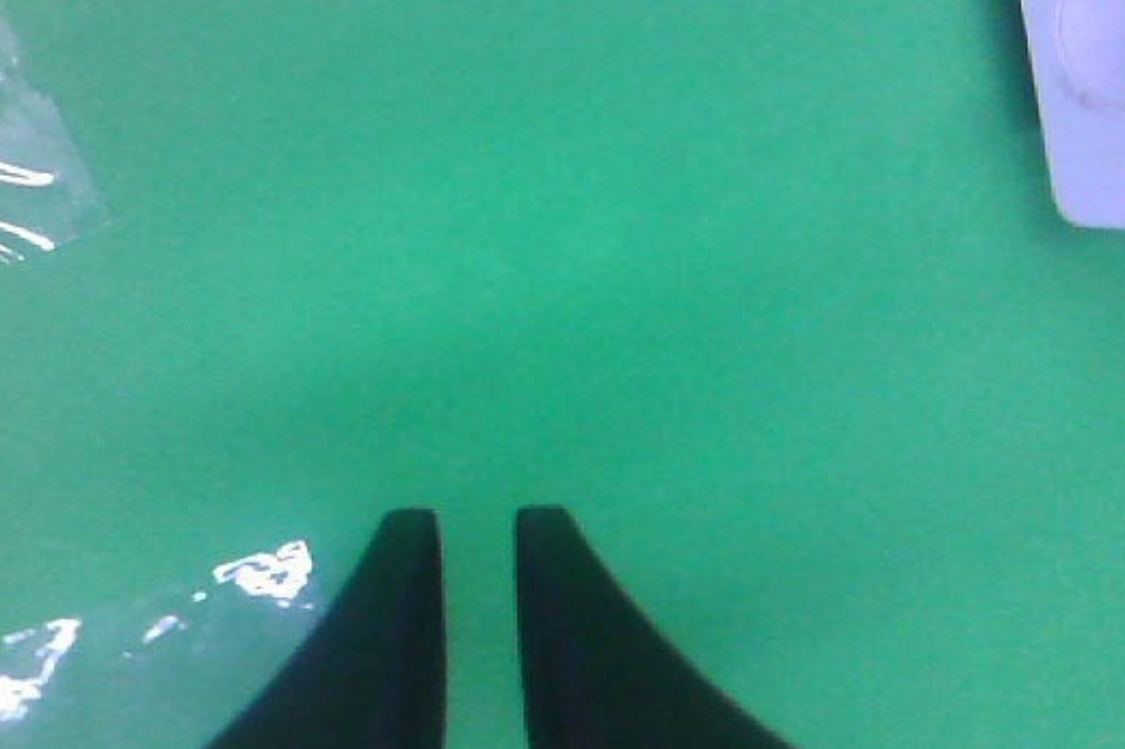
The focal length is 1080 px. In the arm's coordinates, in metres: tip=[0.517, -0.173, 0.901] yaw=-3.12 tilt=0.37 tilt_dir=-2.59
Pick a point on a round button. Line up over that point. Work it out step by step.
Round button: pixel (1106, 22)
Going straight down, the gripper lands at: (264, 335)
Error right in the picture ≈ 0.183 m
Error up in the picture ≈ 0.071 m
Picture right, in the arm's axes = (cos(yaw), sin(yaw)) = (cos(-3.12), sin(-3.12)) = (-1.000, -0.022)
Picture up, in the arm's axes = (-sin(yaw), cos(yaw)) = (0.022, -1.000)
Move = error right × picture right + error up × picture up = 0.183 × (-1.000, -0.022) + 0.071 × (0.022, -1.000) = (-0.181, -0.075) m
New position = tip + move = (0.517, -0.173) + (-0.181, -0.075) = (0.336, -0.248) m
Distance to move = √((-0.181)² + (-0.075)²) = 0.196 m
Already lined up (within 0.02 m)? 0.196 ≥ 0.02, so no
